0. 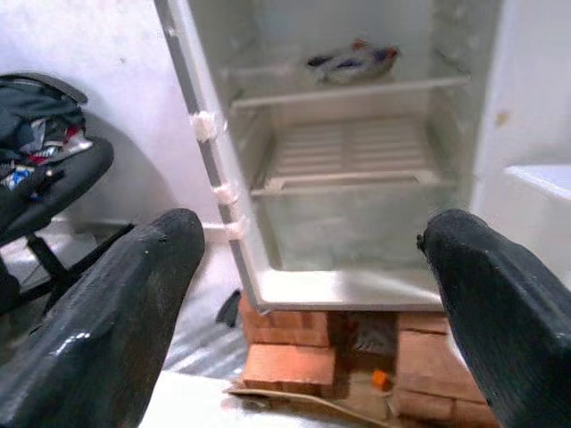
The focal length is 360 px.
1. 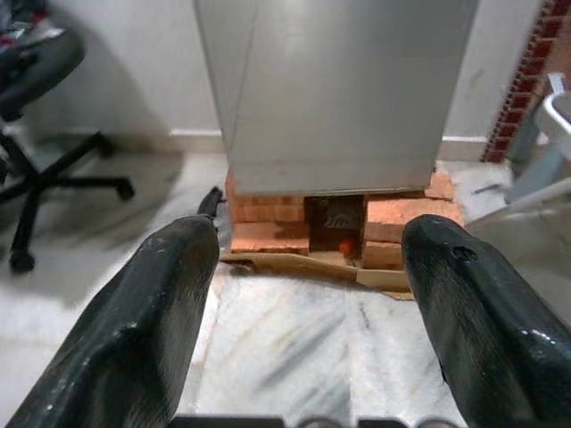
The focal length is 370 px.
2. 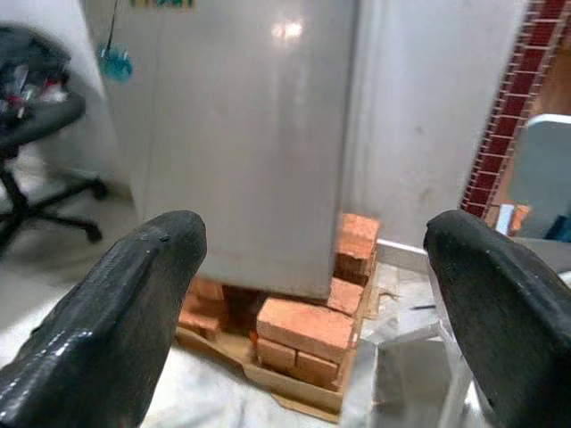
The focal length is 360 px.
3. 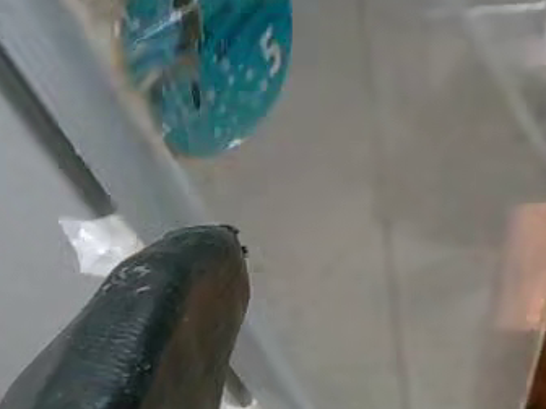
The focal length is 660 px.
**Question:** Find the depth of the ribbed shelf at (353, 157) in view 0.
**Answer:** 68.9 cm

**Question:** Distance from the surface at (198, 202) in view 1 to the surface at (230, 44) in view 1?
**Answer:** 62.5 cm

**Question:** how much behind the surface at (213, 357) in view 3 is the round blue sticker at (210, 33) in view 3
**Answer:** 10.8 cm

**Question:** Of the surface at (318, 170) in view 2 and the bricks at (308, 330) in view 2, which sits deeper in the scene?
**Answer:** The bricks at (308, 330) in view 2

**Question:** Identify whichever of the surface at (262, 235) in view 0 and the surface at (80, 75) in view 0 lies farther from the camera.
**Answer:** The surface at (80, 75) in view 0

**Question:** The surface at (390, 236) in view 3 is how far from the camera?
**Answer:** 31.8 cm

